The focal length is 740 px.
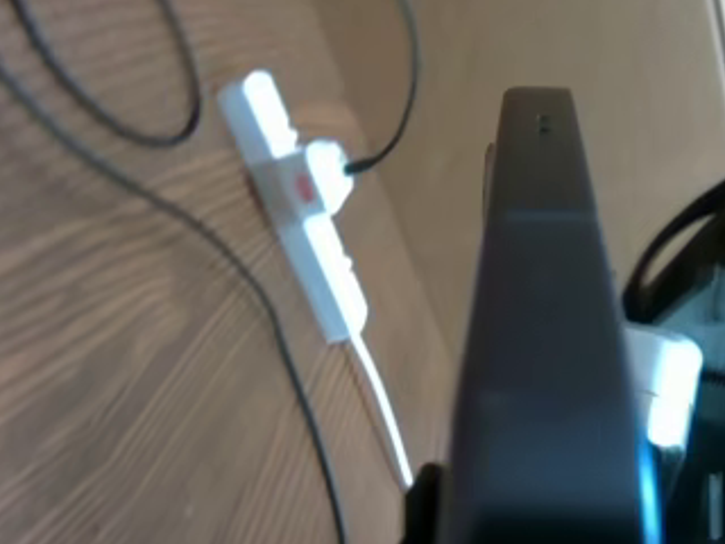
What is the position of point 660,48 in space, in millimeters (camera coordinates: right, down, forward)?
(339, -257, 815)

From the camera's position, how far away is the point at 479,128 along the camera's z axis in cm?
88.9

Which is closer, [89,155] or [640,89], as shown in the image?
[89,155]

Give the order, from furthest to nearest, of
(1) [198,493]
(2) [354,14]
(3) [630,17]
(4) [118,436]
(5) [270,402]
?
1. (2) [354,14]
2. (3) [630,17]
3. (5) [270,402]
4. (1) [198,493]
5. (4) [118,436]

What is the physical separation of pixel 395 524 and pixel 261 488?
212 millimetres

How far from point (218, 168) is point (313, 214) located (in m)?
0.072

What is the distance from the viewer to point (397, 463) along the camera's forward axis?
65.9cm

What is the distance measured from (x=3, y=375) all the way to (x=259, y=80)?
1.072ft

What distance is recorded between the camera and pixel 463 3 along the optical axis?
85.5 centimetres

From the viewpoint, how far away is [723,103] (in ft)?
2.676

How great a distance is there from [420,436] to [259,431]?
12.53 inches

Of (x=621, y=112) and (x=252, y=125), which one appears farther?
(x=621, y=112)

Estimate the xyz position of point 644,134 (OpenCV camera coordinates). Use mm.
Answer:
(334, -165, 846)

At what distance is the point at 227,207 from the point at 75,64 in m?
0.134

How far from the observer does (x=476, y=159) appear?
0.900 metres

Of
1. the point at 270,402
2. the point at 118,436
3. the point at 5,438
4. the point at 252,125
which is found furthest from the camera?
the point at 252,125

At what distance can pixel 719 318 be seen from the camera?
201 millimetres

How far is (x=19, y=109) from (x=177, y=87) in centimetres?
15.5

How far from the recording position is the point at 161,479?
14.04 inches

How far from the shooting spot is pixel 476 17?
855 millimetres

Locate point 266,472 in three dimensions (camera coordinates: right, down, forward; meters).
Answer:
(-0.056, 0.119, 0.446)

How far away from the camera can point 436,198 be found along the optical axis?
92.6 centimetres

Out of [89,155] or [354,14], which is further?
[354,14]
